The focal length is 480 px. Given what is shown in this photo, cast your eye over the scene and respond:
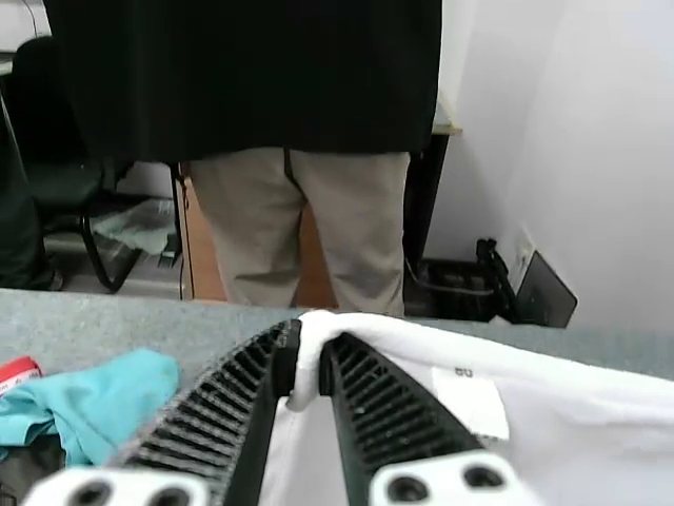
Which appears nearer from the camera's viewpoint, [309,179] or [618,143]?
[309,179]

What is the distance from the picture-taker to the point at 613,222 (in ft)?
3.647

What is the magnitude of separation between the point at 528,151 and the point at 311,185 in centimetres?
96.9

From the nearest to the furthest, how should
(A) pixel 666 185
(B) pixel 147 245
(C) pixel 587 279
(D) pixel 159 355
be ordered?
1. (D) pixel 159 355
2. (A) pixel 666 185
3. (C) pixel 587 279
4. (B) pixel 147 245

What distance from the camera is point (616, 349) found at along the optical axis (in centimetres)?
59.5

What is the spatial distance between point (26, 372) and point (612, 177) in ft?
3.933

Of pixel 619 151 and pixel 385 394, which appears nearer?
pixel 385 394

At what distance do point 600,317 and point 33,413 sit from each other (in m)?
1.141

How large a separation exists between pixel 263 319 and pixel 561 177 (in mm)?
1028

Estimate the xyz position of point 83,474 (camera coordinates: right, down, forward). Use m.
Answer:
(-0.036, 0.034, 0.072)

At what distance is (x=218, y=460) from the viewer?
3.19 inches

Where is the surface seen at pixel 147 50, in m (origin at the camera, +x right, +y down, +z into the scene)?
(-0.216, -0.241, 0.589)

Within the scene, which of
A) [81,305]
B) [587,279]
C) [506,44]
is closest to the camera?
[81,305]

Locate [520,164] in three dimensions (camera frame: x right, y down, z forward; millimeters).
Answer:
(620, -260, 1521)

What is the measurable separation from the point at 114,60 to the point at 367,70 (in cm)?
32.6

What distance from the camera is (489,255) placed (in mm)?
1606

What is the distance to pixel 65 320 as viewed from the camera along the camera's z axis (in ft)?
2.147

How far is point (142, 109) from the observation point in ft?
2.073

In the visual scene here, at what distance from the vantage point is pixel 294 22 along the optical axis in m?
0.583

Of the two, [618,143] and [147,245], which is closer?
[618,143]

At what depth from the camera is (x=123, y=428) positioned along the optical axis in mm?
474

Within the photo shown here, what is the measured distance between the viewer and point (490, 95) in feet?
4.928

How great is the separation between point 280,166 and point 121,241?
1199 mm
